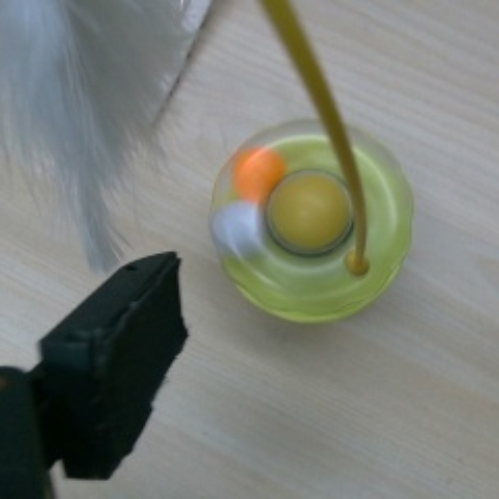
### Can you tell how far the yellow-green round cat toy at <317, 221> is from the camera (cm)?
17.9

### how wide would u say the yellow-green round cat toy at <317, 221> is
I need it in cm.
8.3

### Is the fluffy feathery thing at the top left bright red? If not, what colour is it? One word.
White

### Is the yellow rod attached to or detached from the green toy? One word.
Attached

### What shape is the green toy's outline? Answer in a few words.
Round, like a circle

